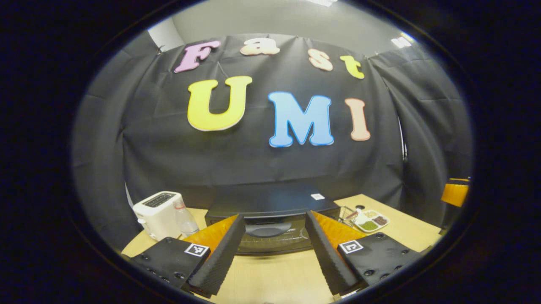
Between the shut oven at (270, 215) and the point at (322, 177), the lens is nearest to the shut oven at (270, 215).
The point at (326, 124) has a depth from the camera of 68.3 cm.
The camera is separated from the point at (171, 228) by 31.9 cm.
